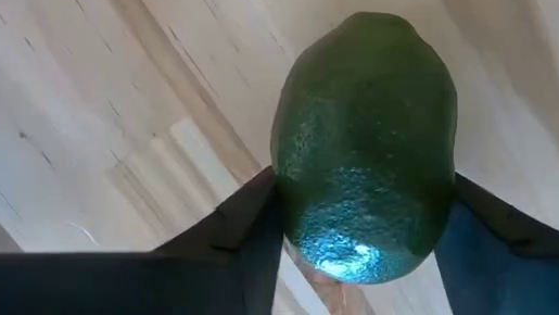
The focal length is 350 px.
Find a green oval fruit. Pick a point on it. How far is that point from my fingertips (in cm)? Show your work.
Where the fingertips would meet: at (355, 183), depth ≈ 11.0 cm
Green oval fruit: at (364, 146), depth ≈ 7.7 cm
Forward = object depth − fingertip depth = 7.7 − 11.0 = -3.3 cm
Right of the fingertips ≈ -0.1 cm
Down from the fingertips ≈ -1.4 cm
Straight-line distance = √(forward² + right² + down²) = √((-3.3)² + (-0.1)² + (-1.4)²) = 3.6 cm
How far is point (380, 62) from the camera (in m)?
0.080
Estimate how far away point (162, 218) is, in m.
0.125
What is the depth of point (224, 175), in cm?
12.2
